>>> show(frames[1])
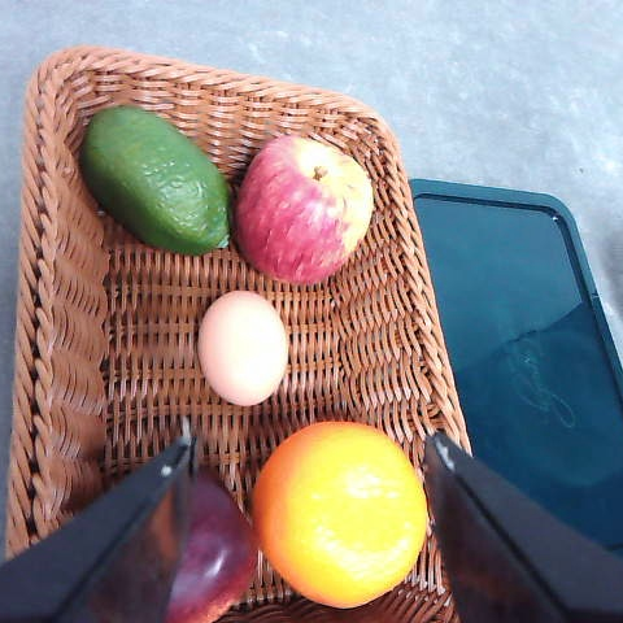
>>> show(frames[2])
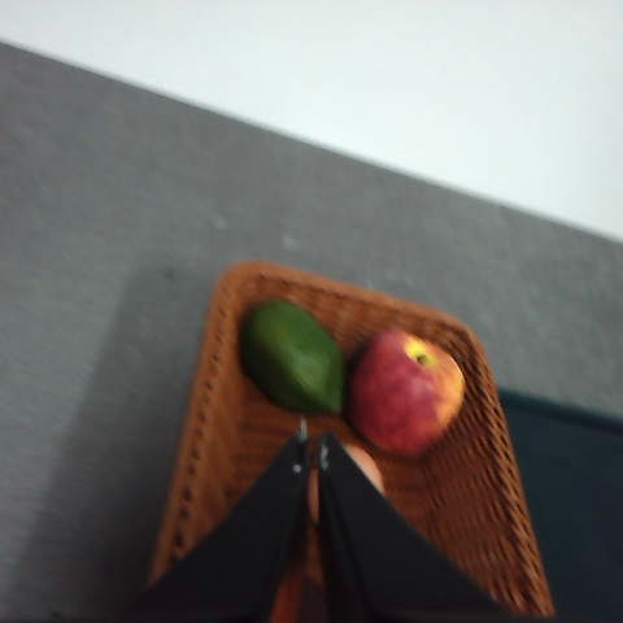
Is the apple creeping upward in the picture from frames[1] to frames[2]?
no
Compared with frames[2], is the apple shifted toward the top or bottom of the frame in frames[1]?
top
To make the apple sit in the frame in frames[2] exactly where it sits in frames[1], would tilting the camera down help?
yes
